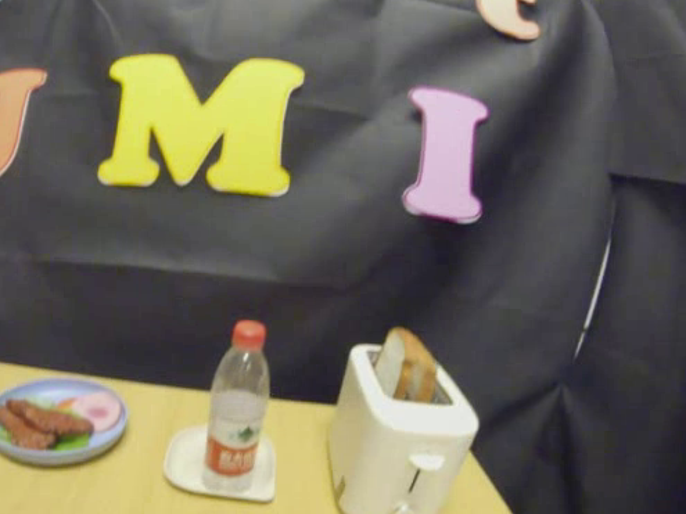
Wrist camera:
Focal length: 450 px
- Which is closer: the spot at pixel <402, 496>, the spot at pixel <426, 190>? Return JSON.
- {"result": "spot at pixel <402, 496>"}
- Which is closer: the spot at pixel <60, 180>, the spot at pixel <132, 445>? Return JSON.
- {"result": "spot at pixel <132, 445>"}
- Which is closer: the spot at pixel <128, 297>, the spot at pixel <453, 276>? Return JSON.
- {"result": "spot at pixel <128, 297>"}
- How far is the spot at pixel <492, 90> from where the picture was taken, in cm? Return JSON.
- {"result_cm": 86.0}
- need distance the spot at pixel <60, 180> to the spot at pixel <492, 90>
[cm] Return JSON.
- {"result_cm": 88.5}
